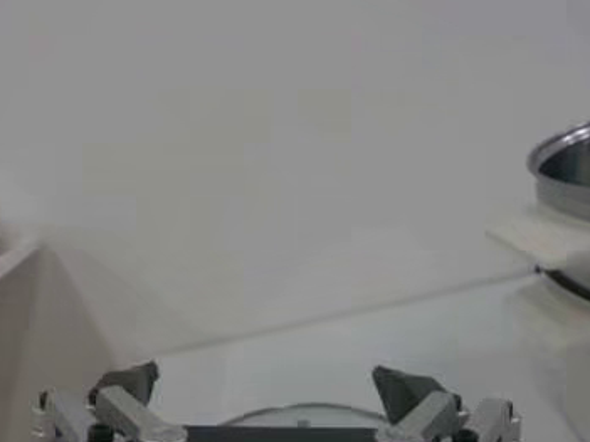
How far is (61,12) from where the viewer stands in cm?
63.0

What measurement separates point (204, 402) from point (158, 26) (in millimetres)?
435

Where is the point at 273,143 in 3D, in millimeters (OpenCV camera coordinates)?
(-28, -93, 673)

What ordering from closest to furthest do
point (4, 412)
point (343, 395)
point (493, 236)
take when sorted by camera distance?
point (493, 236), point (343, 395), point (4, 412)

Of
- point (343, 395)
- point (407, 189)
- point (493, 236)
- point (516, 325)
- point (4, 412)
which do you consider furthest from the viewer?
point (4, 412)

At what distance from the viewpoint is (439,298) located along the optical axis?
0.725 metres

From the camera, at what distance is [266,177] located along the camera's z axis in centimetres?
68.4

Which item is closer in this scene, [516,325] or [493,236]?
[493,236]

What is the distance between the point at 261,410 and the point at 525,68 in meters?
0.483

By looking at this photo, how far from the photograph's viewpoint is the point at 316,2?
2.081ft

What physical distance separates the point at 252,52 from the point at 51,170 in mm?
291

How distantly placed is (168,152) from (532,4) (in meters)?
0.444

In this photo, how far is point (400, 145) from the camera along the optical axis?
677mm

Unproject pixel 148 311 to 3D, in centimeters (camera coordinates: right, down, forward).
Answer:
(-19.7, 12.2, 72.6)

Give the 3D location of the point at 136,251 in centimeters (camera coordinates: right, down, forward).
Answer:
(-20.6, 4.0, 70.4)

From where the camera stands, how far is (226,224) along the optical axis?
0.698 m

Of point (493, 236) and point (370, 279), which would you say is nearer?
point (493, 236)

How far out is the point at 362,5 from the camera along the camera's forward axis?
0.636 m

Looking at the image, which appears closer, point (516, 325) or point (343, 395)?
point (343, 395)

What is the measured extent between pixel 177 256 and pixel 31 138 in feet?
0.768

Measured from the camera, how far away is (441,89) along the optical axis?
0.662 metres

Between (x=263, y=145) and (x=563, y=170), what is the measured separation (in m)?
0.334

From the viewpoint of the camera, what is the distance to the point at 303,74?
65.4 cm
